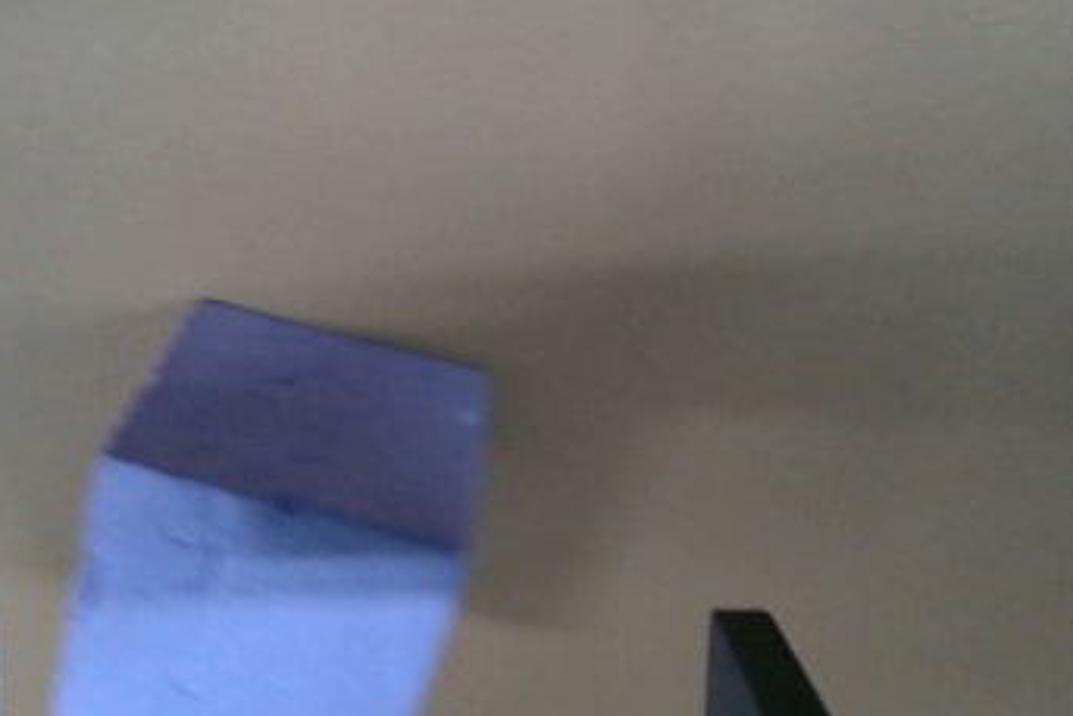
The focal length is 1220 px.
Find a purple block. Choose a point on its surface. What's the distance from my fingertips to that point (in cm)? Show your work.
Where the fingertips would meet: at (353, 671), depth ≈ 16.4 cm
Purple block: at (264, 404), depth ≈ 21.3 cm
Ahead = object depth - fingertip depth = 21.3 - 16.4 = 4.9 cm
Right of the fingertips ≈ -1.9 cm
Down from the fingertips ≈ -2.9 cm
Distance = sqrt(ahead^2 + right^2 + down^2) = sqrt(4.9^2 + (-1.9)^2 + (-2.9)^2) = 6.0 cm
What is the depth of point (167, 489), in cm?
19.0
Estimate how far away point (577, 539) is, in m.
0.26
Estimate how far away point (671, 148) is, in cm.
22.3
